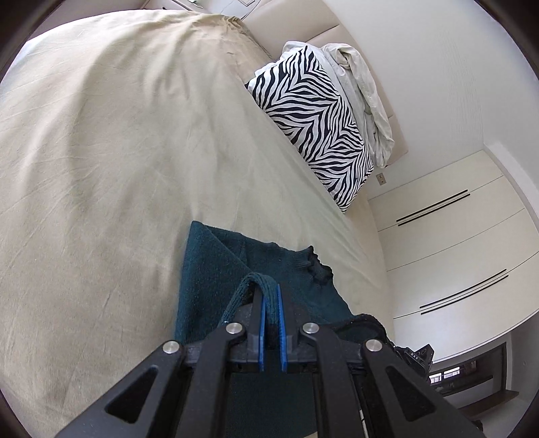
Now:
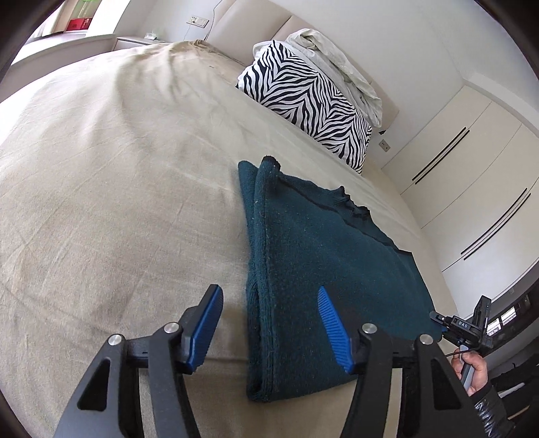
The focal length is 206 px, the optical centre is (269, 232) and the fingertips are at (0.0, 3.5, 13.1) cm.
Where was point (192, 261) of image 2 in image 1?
[115, 358]
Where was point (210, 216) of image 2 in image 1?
[137, 308]
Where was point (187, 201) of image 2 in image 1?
[114, 290]
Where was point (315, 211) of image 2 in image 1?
[266, 282]
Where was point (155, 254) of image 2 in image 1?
[83, 352]
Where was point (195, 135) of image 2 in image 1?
[153, 168]
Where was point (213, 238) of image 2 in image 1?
[137, 334]
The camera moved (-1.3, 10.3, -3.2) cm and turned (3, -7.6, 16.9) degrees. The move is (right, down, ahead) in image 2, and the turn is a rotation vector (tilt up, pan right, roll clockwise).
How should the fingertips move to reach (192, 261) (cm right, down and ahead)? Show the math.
Same point in image 1: (115, 358)
Lens distortion: too large to triangulate
Depth ≈ 13.1 cm
Right of the camera ≈ -5.2 cm
Down from the camera ≈ 2.0 cm
From the fingertips = (right, down, depth) − fingertips = (-5.2, 2.0, 13.1) − (0.0, 3.5, 13.1) = (-5.2, -1.5, 0.0) cm
Between the fingers? no
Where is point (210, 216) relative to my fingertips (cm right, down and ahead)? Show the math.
Same point in image 1: (137, 308)
Lens distortion: too large to triangulate
Depth ≈ 16.4 cm
Right of the camera ≈ -4.9 cm
Down from the camera ≈ -1.4 cm
From the fingertips = (right, down, depth) − fingertips = (-4.9, -1.4, 16.4) − (0.0, 3.5, 13.1) = (-4.9, -4.9, 3.3) cm
Between the fingers? no
